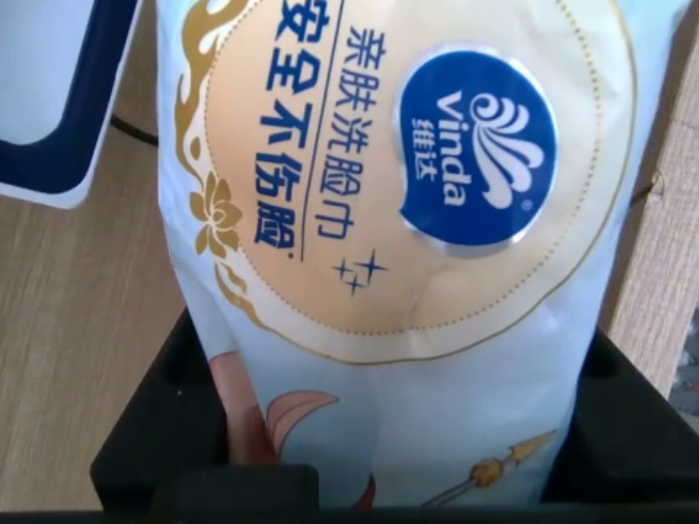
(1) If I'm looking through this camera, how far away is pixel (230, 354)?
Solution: Approximately 3.0 in
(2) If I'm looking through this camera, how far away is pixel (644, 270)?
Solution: Approximately 7.7 in
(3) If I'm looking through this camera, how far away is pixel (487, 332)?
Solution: Approximately 2.6 in
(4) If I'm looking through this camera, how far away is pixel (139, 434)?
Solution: Approximately 2.9 in
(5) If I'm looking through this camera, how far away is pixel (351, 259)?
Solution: Approximately 2.6 in
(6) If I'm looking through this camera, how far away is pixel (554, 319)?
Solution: Approximately 2.7 in
